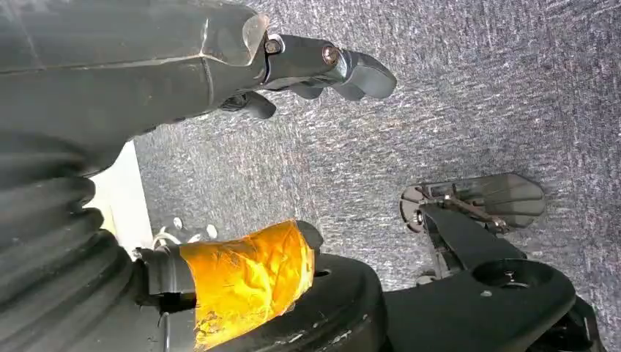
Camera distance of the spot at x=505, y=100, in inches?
19.7 inches.

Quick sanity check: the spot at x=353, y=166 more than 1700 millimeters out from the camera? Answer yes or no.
No.

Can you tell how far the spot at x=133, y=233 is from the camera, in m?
1.133 meters.

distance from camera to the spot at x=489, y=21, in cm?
49.6 centimeters.

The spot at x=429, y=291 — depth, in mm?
196 millimeters.

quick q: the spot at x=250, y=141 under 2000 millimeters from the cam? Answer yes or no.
Yes.

